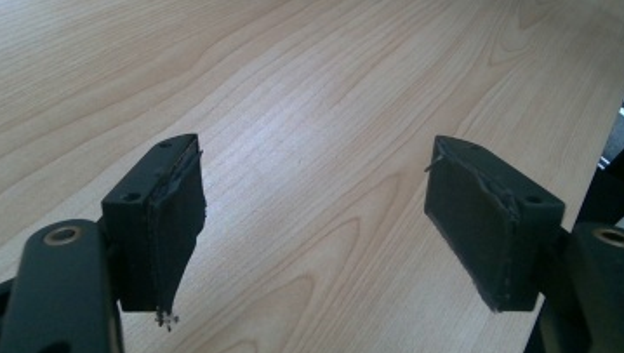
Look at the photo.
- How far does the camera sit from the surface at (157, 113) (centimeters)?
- 18.3 cm
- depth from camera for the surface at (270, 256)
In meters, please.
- 0.169 m
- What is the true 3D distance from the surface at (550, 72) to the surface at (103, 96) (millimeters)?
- 322 mm
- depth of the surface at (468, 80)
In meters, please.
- 0.270 m
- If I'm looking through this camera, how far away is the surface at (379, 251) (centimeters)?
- 18.7 cm
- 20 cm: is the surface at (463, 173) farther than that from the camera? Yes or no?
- no
